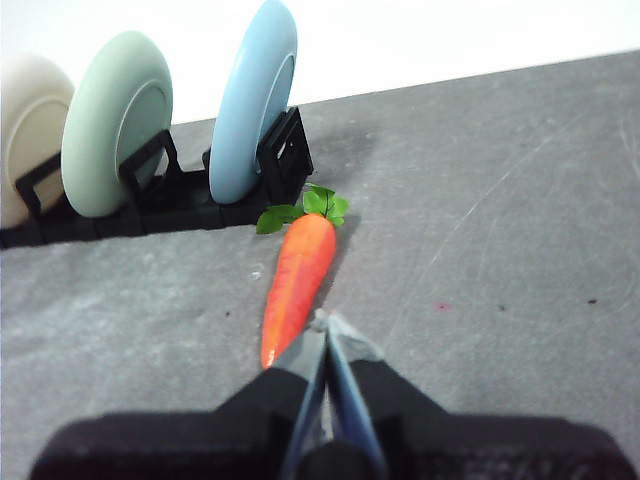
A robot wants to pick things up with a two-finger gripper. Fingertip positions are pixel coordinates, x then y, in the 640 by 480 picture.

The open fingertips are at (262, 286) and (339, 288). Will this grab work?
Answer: Yes

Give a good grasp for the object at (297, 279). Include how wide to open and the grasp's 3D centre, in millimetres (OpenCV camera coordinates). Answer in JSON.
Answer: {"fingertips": [[266, 292], [331, 295]], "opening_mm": 52, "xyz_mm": [-22, 41, 331]}

